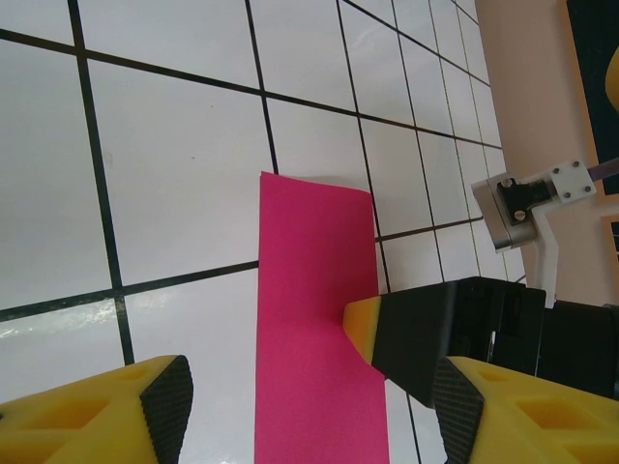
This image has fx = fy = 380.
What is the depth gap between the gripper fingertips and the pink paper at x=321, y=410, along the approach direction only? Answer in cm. The pink paper at x=321, y=410: 8.8 cm.
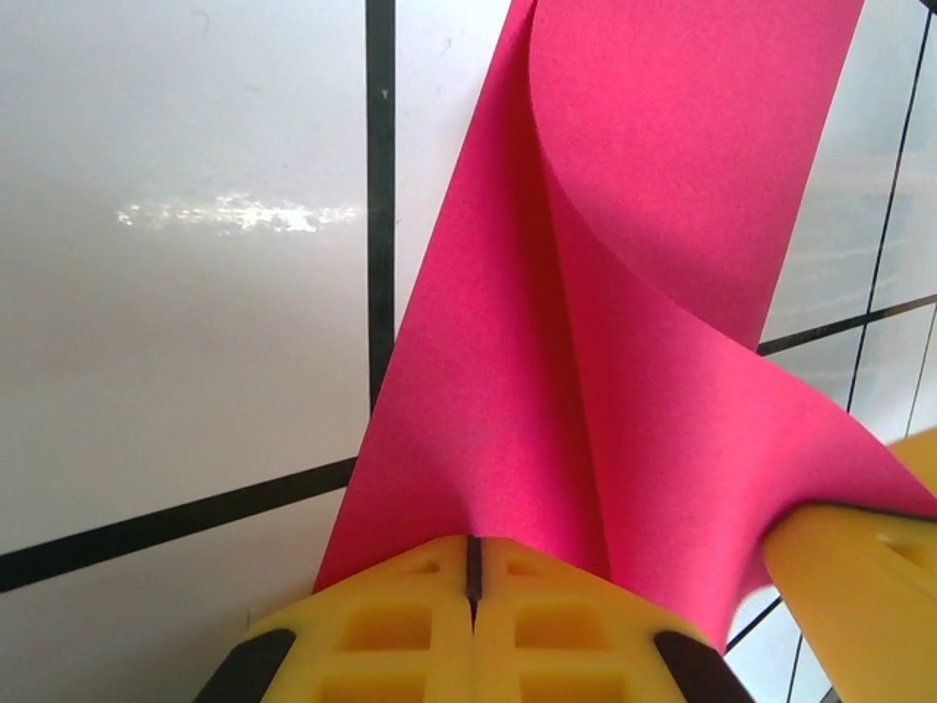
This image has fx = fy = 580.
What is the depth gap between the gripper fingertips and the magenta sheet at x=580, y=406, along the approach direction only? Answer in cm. The magenta sheet at x=580, y=406: 1.8 cm.
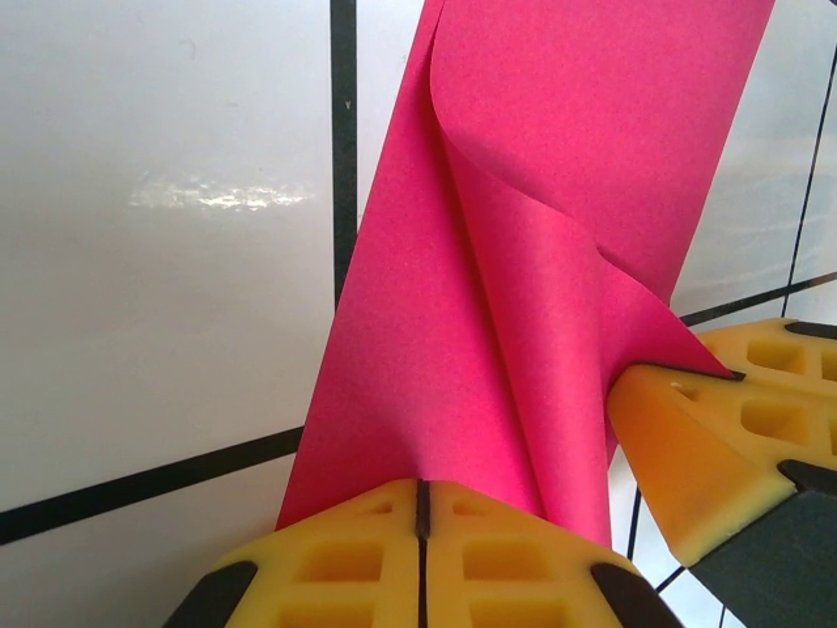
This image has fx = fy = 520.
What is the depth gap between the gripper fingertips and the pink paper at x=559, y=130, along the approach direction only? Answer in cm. The pink paper at x=559, y=130: 3.5 cm.
